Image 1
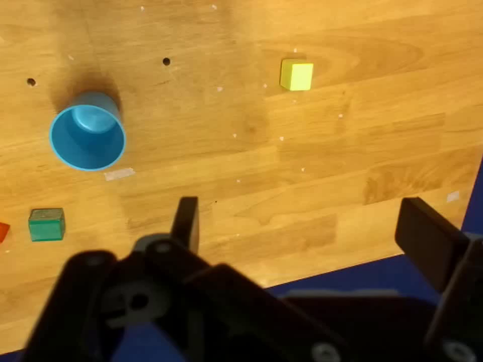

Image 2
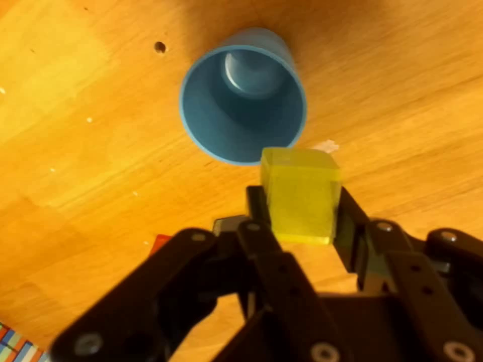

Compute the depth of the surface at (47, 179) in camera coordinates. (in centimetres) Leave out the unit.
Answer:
39.0
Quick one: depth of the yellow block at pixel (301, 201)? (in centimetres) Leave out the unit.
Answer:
15.1
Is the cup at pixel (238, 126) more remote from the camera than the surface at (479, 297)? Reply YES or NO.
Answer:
YES.
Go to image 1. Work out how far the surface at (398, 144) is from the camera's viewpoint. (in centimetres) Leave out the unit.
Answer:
61.1
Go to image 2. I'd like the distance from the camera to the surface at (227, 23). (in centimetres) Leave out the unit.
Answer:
27.4
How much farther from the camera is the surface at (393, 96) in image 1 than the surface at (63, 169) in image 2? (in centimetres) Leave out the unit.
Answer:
18.5
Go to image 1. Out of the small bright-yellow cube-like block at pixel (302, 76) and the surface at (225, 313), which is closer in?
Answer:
surface at (225, 313)
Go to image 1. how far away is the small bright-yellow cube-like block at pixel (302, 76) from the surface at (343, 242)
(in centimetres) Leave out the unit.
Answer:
34.2
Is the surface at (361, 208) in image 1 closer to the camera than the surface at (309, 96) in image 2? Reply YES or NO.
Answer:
NO.
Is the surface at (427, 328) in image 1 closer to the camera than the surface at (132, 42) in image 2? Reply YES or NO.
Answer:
YES.
